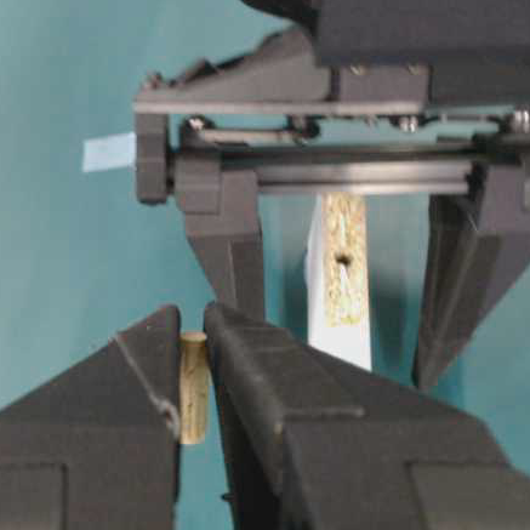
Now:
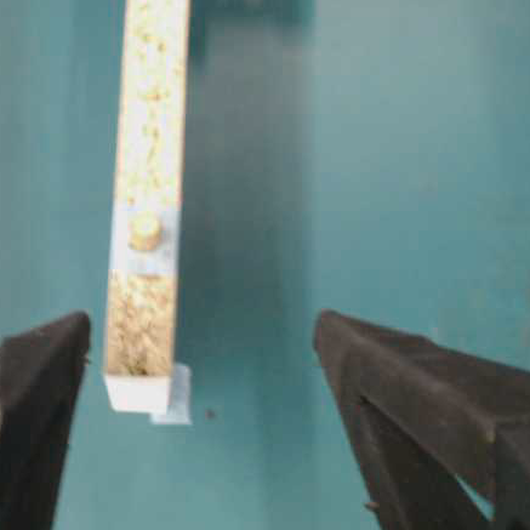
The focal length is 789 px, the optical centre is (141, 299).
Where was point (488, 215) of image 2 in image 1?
out of view
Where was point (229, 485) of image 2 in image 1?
out of view
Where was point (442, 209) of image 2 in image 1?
out of view
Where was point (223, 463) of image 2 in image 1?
out of view
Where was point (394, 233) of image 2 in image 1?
out of view
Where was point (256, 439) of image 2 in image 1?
out of view
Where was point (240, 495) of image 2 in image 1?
out of view
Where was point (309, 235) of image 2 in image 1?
out of view
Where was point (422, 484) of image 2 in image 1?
on the gripper
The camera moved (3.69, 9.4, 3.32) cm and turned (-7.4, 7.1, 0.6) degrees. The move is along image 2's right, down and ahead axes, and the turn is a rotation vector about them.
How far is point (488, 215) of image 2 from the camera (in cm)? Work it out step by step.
Same point in image 1: out of view, so can't triangulate
Estimated depth: about 25.8 cm
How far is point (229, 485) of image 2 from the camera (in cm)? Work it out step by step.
Same point in image 1: out of view, so can't triangulate
Estimated depth: about 23.1 cm
